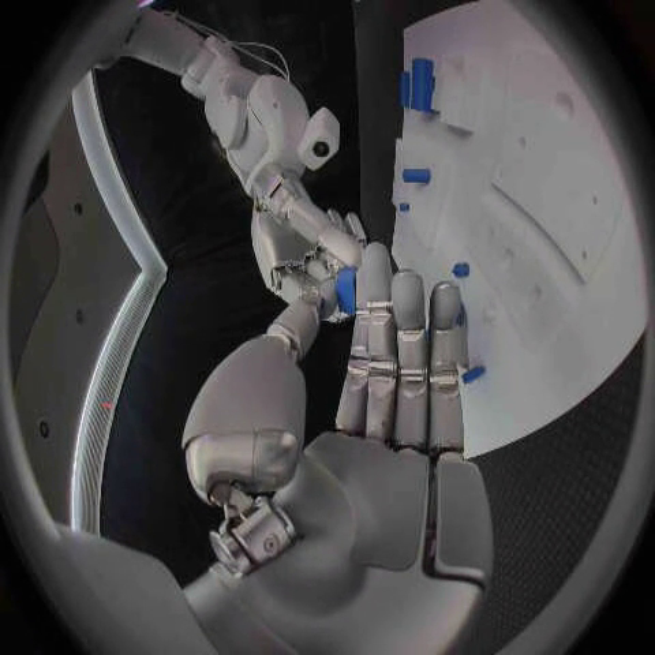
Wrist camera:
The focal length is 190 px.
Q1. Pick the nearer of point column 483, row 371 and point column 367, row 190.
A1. point column 483, row 371

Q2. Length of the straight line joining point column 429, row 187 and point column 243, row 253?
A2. 126.1 cm

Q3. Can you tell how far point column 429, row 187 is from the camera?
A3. 20.7 cm

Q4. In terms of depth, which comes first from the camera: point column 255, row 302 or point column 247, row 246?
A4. point column 255, row 302

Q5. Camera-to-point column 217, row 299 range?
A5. 103.4 cm

